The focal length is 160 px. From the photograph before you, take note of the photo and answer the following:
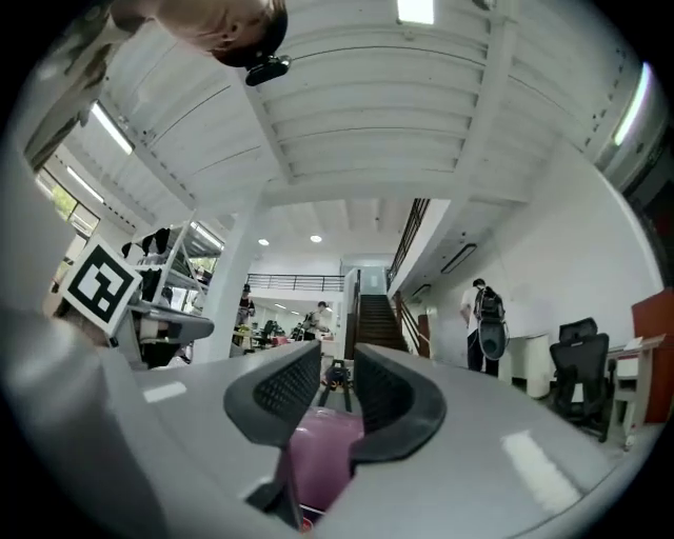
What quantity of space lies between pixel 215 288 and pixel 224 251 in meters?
0.402

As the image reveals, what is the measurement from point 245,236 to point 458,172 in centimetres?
244.9

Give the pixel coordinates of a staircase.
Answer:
(375,315)

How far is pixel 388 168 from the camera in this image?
1.609 metres

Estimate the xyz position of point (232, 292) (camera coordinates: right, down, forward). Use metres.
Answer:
(-1.024, 0.260, 1.303)

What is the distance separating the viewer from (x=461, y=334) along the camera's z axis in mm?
3006

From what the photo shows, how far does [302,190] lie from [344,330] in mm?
2391

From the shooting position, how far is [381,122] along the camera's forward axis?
1154 mm

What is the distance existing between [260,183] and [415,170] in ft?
6.308

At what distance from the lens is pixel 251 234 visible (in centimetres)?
157.3

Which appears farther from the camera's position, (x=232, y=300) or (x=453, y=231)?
(x=453, y=231)

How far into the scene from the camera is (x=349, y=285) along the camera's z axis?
10.929ft

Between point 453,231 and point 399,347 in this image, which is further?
point 399,347

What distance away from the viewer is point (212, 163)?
1.503 m

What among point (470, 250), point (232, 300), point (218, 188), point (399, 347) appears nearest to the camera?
point (232, 300)

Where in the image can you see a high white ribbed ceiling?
[401, 116]

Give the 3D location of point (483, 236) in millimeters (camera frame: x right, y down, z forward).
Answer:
(2721, -539, 2401)

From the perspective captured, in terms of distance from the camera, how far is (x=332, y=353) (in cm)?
296.4

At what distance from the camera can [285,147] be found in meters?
1.435
